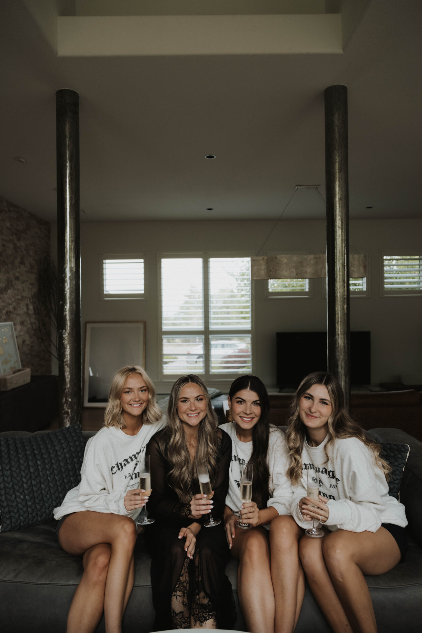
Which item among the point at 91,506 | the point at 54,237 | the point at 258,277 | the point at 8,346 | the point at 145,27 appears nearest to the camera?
the point at 91,506

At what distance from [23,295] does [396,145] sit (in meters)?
5.10

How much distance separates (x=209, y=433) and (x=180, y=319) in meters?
5.28

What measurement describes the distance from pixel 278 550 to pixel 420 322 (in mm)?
6527

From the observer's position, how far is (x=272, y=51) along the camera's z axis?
2564 mm

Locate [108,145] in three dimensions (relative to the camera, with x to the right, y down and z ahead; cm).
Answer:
(-95, -159, 396)

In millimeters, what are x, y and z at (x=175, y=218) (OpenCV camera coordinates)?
(-588, -1622, 7095)

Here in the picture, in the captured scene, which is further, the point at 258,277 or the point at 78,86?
the point at 258,277

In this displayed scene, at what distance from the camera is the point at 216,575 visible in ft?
5.43

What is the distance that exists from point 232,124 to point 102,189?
7.66 feet

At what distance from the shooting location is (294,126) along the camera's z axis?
3624 mm

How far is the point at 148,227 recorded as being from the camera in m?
7.26

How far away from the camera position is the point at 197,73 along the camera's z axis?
2.77 metres

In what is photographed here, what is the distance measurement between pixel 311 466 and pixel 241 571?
54 centimetres

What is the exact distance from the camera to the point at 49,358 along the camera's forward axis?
715 cm

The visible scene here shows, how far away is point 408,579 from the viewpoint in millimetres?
1657

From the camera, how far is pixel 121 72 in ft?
9.01

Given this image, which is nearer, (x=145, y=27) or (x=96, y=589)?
(x=96, y=589)

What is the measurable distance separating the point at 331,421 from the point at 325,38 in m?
2.25

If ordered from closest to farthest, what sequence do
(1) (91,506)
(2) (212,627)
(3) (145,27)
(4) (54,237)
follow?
(2) (212,627)
(1) (91,506)
(3) (145,27)
(4) (54,237)

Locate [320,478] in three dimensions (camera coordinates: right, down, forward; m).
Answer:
(0.50, 0.73, 1.93)

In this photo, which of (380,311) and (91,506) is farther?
(380,311)

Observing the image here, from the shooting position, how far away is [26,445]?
7.14 feet
